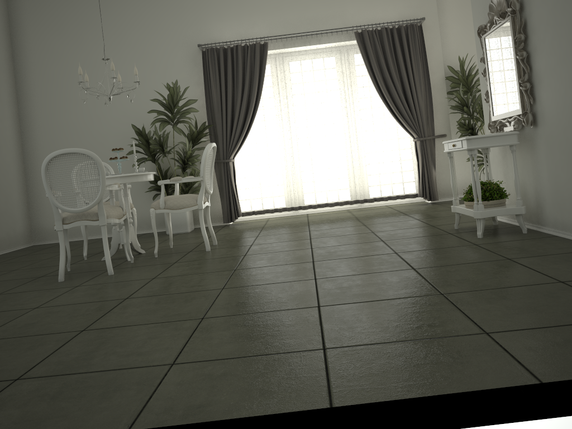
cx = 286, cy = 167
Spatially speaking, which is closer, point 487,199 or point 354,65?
point 487,199

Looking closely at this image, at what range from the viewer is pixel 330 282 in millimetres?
2953

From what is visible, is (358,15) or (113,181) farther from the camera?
(358,15)

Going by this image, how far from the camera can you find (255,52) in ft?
23.3

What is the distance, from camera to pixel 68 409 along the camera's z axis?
160 centimetres

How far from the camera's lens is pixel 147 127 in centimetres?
739

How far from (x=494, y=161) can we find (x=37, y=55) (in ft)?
21.5

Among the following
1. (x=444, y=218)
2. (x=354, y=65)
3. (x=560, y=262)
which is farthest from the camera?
(x=354, y=65)

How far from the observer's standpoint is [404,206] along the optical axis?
701 centimetres

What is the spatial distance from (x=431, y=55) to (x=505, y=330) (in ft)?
19.7

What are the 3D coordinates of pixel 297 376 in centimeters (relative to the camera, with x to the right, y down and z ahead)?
(4, 70, 166)

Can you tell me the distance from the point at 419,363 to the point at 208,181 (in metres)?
3.65

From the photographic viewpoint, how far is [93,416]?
1.53 m

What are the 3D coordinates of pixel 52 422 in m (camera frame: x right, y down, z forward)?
(-0.72, 0.78, 1.52)

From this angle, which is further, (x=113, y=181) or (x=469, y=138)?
(x=113, y=181)

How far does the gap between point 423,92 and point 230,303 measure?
518 cm

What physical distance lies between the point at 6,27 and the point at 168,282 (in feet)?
19.5

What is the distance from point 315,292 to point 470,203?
1.98 m

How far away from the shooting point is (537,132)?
3.81 m

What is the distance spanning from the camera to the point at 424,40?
7.05m

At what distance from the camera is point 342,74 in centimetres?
726

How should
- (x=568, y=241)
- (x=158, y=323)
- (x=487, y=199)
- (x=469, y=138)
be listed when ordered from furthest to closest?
1. (x=487, y=199)
2. (x=469, y=138)
3. (x=568, y=241)
4. (x=158, y=323)

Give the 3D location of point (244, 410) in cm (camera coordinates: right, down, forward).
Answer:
(-12, 72, 146)
